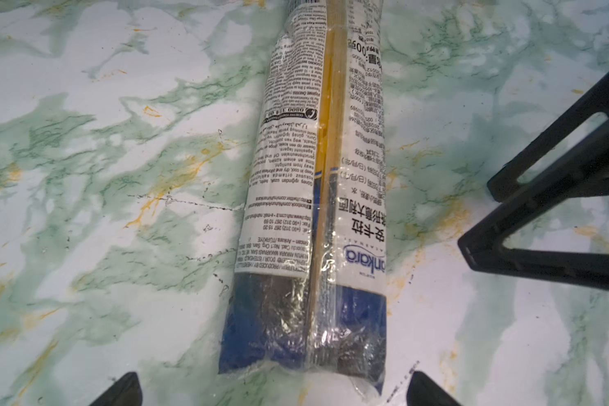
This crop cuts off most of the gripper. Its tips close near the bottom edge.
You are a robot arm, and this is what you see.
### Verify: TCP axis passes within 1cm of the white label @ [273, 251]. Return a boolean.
false

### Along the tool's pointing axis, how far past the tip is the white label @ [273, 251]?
5.2cm

